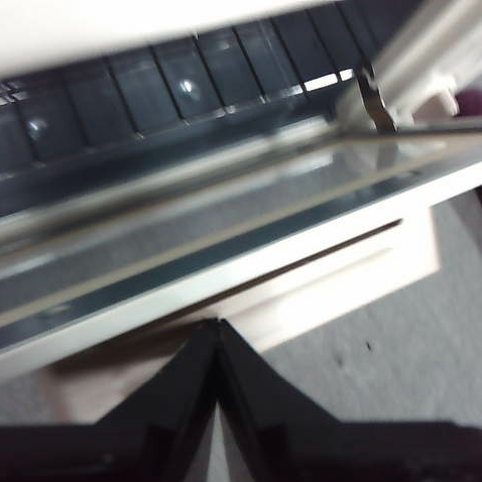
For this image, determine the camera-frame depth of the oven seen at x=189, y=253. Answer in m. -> 0.124 meters
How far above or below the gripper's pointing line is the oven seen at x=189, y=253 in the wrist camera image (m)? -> 0.024 meters up
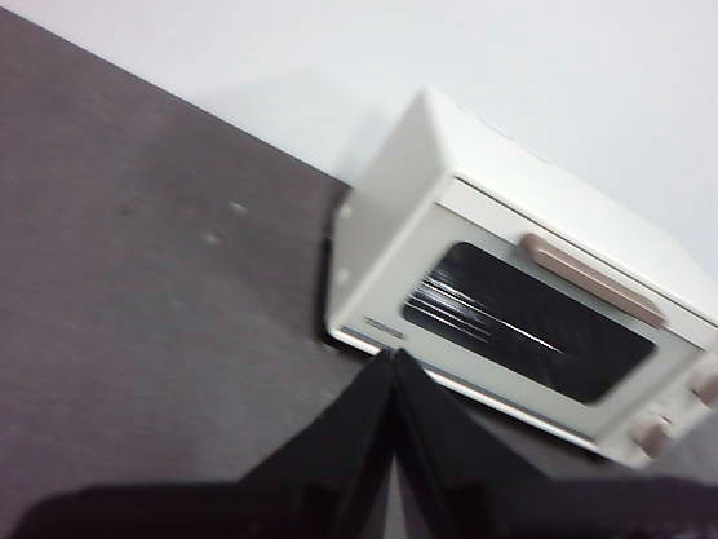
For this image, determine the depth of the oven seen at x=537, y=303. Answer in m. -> 0.479 meters
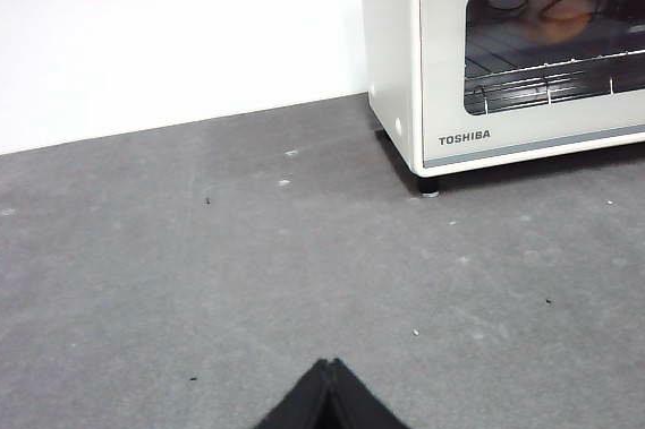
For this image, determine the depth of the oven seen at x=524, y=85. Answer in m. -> 0.391 meters
